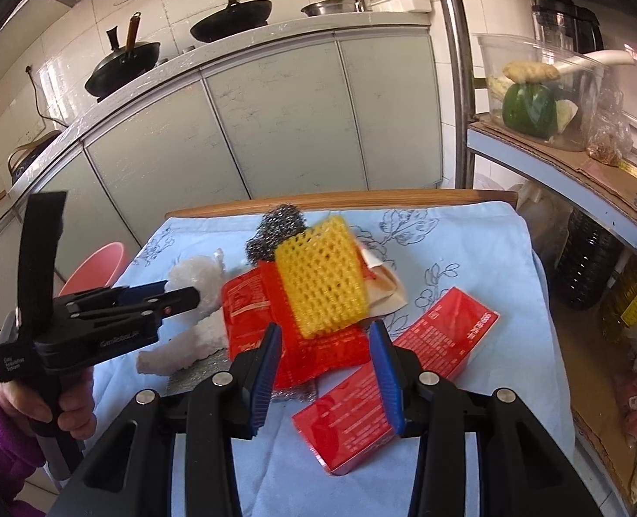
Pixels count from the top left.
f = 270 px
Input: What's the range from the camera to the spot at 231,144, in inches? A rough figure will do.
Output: 27 inches
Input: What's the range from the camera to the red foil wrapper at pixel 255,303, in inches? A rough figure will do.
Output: 7 inches
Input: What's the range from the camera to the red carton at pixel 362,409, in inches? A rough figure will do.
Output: 5 inches
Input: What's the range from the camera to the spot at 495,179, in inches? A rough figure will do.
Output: 31 inches
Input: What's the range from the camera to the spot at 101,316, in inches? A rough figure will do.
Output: 5 inches
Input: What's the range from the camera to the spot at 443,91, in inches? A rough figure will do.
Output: 30 inches
